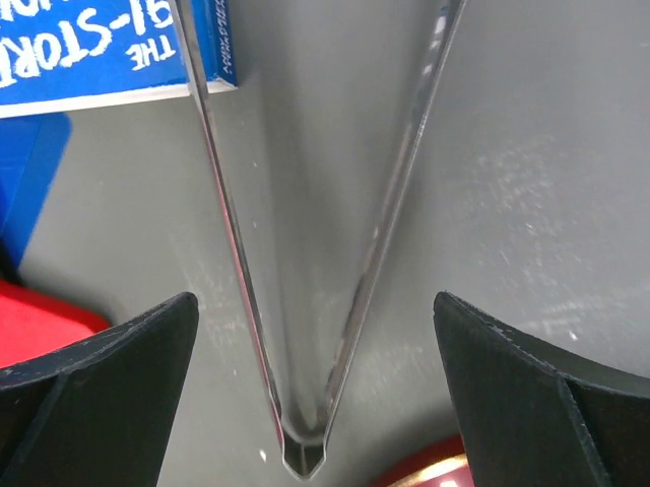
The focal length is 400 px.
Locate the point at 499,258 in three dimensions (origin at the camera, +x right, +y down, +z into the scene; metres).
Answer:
(0.076, 0.005, 0.172)

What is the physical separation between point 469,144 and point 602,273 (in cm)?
7.9

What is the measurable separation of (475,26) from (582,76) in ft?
0.148

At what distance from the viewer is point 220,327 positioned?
20.2 centimetres

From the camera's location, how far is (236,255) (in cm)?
19.2

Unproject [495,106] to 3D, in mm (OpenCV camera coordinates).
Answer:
(68, -57, 159)

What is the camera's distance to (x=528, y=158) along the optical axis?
16.2cm

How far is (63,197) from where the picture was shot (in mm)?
199

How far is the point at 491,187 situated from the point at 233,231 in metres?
0.117

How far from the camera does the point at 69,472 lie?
0.074 metres

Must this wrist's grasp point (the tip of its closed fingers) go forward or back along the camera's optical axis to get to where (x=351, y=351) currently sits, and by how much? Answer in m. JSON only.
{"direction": "forward", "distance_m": 0.045}

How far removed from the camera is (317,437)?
209 millimetres

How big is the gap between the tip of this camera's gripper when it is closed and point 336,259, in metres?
0.039

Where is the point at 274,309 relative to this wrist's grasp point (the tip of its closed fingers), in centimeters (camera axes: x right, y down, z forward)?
(-2.1, 1.1, 4.6)

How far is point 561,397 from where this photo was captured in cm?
7.2

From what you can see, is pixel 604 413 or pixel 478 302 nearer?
pixel 604 413

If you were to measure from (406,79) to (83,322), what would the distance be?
19.4cm

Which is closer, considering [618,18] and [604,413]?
[604,413]

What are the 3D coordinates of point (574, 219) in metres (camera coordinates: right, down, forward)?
(0.104, -0.011, 0.164)

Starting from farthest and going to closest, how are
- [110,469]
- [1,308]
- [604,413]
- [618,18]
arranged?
1. [1,308]
2. [618,18]
3. [110,469]
4. [604,413]

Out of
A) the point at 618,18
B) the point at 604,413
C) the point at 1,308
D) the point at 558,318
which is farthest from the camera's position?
the point at 1,308

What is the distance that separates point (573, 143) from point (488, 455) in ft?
0.406

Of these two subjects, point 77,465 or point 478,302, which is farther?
point 478,302

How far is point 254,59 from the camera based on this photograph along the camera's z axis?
6.67 inches

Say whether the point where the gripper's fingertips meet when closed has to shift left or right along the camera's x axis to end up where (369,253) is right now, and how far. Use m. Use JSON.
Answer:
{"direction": "right", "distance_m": 0.024}

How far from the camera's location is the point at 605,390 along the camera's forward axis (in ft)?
0.217
